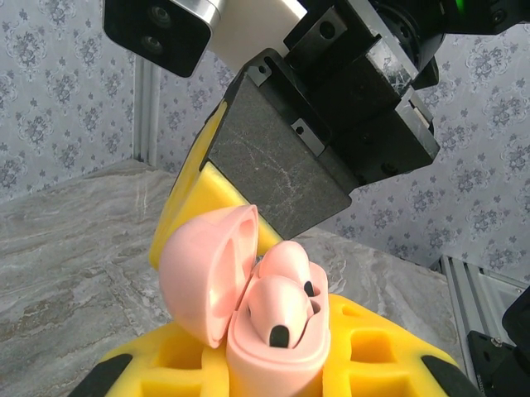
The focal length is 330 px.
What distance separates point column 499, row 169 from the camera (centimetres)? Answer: Around 55.9 centimetres.
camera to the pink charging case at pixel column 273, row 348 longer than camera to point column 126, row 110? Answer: No.
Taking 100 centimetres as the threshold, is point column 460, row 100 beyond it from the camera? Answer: No.
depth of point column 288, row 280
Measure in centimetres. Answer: Around 6.6 centimetres.
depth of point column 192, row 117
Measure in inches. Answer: Around 29.5 inches.
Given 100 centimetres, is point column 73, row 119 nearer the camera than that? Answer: Yes.
